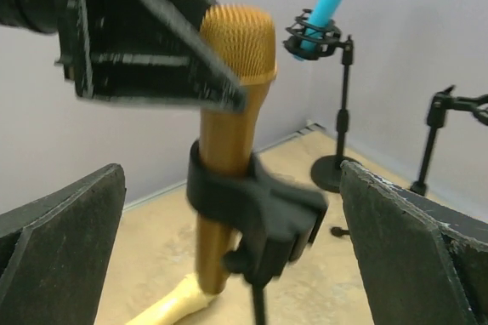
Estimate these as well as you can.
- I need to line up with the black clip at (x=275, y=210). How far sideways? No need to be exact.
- 3 centimetres to the right
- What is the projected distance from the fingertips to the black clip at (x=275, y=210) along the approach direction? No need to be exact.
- about 3 centimetres
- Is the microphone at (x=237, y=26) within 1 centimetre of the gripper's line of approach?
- no
